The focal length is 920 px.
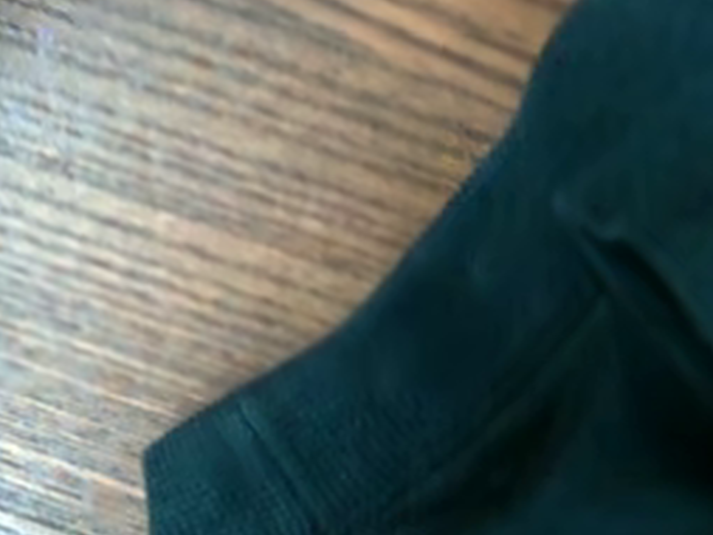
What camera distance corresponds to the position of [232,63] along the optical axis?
99mm

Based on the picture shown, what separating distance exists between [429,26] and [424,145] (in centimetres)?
1.2

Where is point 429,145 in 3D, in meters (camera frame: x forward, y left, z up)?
(0.100, -0.007, 0.013)

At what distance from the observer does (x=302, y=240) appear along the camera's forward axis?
3.97 inches

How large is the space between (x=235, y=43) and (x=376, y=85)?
16 millimetres

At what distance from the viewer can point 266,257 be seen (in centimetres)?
10.1

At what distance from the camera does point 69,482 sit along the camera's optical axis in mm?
103

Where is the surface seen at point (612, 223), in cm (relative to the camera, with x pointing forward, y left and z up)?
(10.1, -2.7, 0.4)

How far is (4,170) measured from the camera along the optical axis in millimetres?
100

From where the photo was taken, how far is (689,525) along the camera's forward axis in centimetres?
10.4

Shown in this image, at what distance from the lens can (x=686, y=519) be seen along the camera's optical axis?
0.104 metres

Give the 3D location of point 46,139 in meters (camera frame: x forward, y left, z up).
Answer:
(0.099, 0.034, 0.014)

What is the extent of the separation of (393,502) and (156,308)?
1.36 inches

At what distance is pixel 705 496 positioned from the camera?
10.4 cm

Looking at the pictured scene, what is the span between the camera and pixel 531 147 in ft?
0.328

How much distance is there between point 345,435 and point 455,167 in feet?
0.103

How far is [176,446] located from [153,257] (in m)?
0.022

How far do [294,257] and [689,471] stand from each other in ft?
0.163
